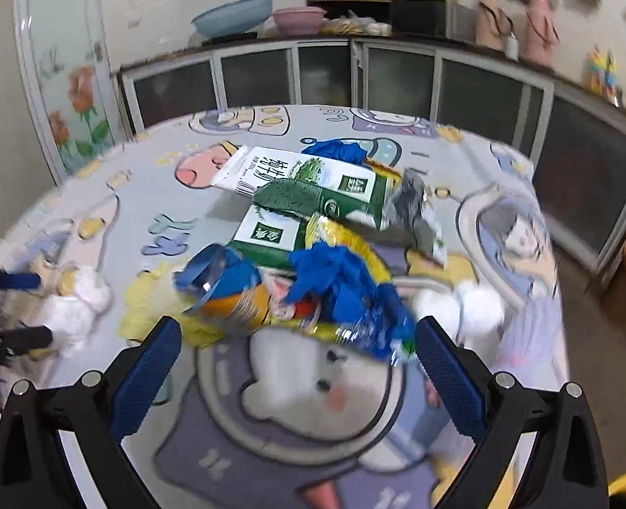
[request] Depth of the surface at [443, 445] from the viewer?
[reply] 14.3 cm.
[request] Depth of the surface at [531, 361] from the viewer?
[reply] 14.8 cm.
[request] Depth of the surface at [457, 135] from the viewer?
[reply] 49.6 cm.
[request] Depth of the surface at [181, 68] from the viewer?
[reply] 115.0 cm.
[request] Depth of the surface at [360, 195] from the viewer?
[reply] 25.4 cm.
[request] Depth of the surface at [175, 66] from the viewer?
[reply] 111.7 cm.
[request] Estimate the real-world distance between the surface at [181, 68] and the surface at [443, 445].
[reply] 165.9 cm.
